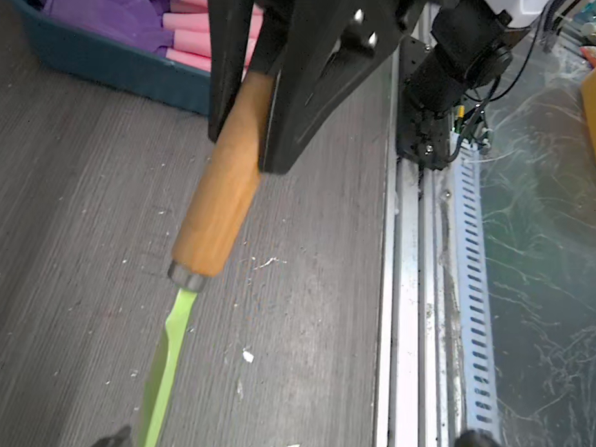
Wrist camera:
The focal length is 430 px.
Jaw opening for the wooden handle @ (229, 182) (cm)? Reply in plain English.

A gripper closing on the wooden handle @ (229, 182) needs an opening of about 2.1 centimeters.

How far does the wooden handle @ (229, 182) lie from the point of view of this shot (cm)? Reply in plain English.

The camera sees the wooden handle @ (229, 182) at a depth of 16.4 centimeters.

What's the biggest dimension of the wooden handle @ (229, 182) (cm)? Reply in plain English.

The overall length of the wooden handle @ (229, 182) works out to 7.5 centimeters.

